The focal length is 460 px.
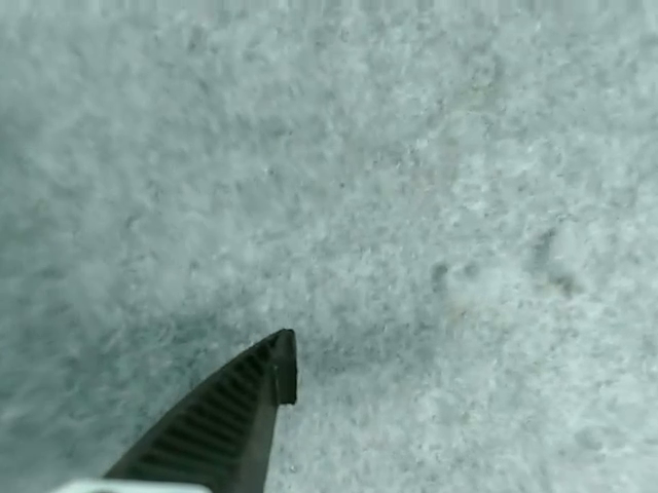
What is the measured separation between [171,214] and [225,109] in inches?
1.45

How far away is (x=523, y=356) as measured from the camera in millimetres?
156

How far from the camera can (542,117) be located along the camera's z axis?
0.15 metres

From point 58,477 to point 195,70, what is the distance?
133mm

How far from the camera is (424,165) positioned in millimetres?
151

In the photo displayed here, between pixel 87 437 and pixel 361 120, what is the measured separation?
0.13 metres

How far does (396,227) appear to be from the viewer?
0.496 ft

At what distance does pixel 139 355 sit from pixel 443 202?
108 mm

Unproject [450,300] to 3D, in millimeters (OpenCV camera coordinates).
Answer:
(37, 18, 153)

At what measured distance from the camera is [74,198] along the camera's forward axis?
141mm

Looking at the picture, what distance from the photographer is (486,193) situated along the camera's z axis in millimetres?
153

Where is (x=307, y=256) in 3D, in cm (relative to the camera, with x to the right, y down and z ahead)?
(-1.0, 0.3, 14.9)

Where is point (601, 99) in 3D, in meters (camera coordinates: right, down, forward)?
(0.088, -0.050, 0.157)

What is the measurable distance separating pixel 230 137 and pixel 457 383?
10.9 cm

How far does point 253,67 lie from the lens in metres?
0.15

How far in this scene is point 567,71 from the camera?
0.15 m

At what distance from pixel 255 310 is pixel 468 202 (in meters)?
0.08

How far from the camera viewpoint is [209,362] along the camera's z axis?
0.15 metres
